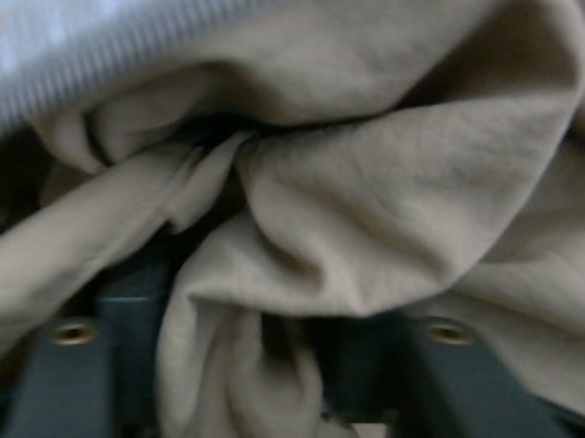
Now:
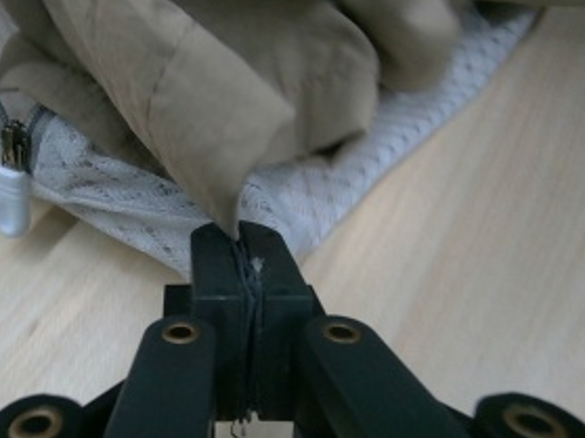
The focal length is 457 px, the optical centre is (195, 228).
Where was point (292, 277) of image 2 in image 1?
on the gripper
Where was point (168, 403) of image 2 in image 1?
on the gripper
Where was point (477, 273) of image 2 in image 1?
out of view
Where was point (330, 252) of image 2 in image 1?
out of view
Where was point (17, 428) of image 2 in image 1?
on the gripper
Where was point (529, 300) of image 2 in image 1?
out of view
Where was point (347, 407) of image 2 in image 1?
on the gripper
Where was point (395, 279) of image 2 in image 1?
out of view
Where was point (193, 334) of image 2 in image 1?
on the gripper
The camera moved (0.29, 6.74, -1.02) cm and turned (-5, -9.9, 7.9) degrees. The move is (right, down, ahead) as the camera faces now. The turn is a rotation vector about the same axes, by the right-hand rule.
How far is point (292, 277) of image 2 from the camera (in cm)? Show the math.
Match in image 1: it moves with the camera, so can't triangulate
Depth ~ 8.0 cm
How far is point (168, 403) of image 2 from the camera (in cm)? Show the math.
Match in image 1: it moves with the camera, so can't triangulate
Depth ~ 5.5 cm
